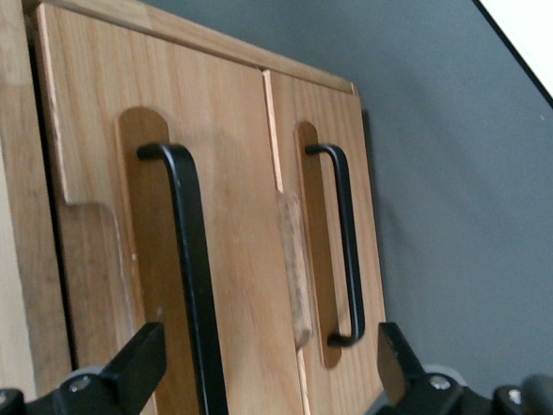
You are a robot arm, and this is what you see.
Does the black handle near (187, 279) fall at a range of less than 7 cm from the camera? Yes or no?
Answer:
No
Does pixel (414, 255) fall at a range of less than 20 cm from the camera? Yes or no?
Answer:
No
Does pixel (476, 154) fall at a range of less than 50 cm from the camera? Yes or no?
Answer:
Yes
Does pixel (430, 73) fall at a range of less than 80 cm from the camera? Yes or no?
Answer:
Yes
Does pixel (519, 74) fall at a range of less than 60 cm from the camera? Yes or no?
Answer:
Yes
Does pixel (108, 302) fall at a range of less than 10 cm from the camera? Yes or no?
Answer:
No
